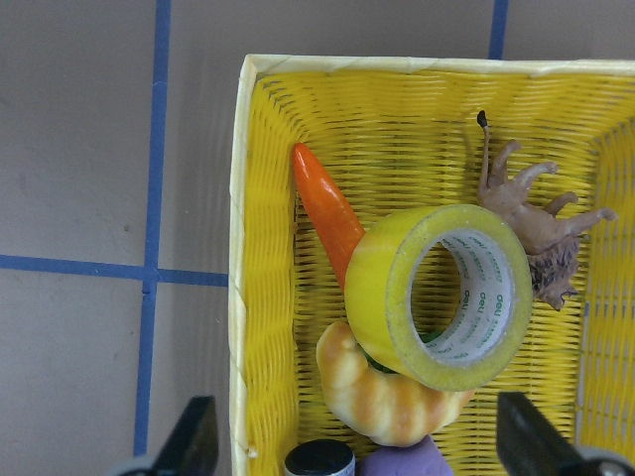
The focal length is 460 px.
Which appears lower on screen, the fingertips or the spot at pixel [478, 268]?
The fingertips.
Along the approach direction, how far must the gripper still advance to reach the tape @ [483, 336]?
Roughly 5in.
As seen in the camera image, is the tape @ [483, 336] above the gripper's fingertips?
Yes.
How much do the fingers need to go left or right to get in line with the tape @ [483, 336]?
Right 4in.
